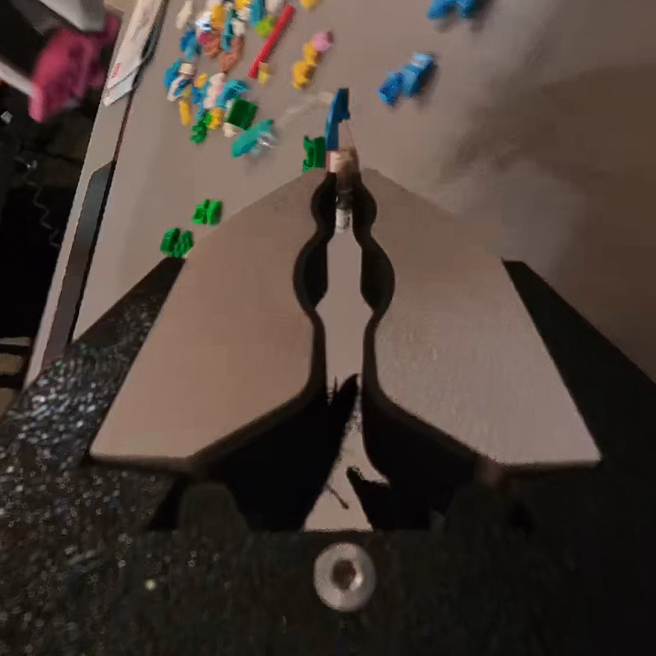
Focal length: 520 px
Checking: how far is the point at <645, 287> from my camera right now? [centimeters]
Somewhere near 11.3 cm.
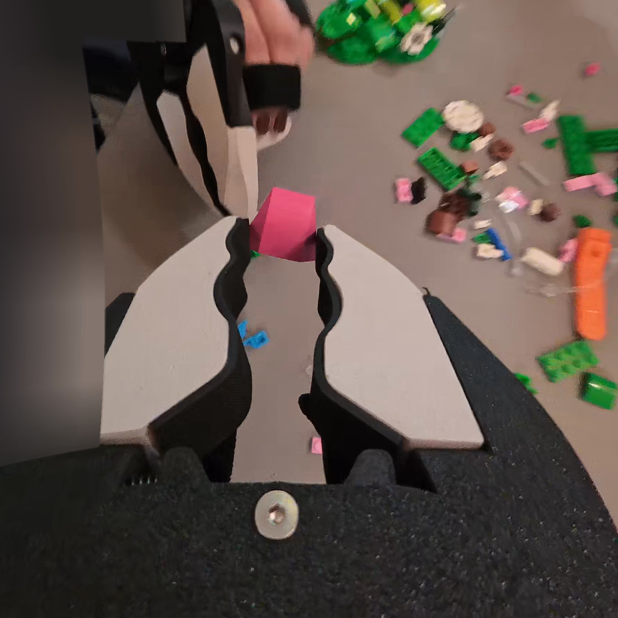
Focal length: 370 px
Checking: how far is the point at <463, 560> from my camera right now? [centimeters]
Somewhere near 5.2 cm.
